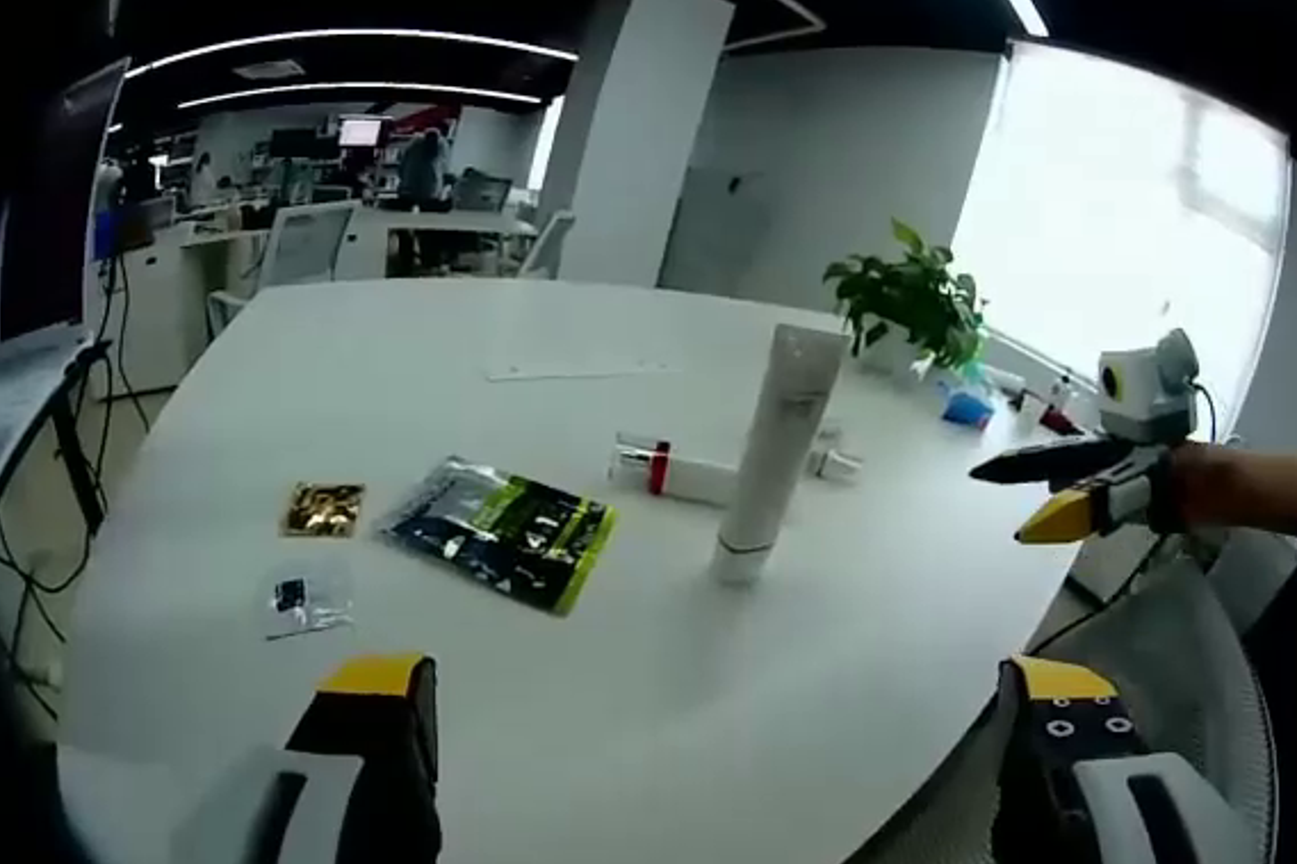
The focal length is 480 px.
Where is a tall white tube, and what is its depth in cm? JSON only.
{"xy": [805, 359], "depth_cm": 27.2}
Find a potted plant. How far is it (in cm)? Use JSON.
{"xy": [910, 295], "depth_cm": 97.2}
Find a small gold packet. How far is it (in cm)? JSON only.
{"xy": [324, 507], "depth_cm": 27.2}
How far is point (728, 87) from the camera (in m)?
3.199
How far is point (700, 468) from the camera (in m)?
0.410
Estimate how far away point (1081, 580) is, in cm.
191.5
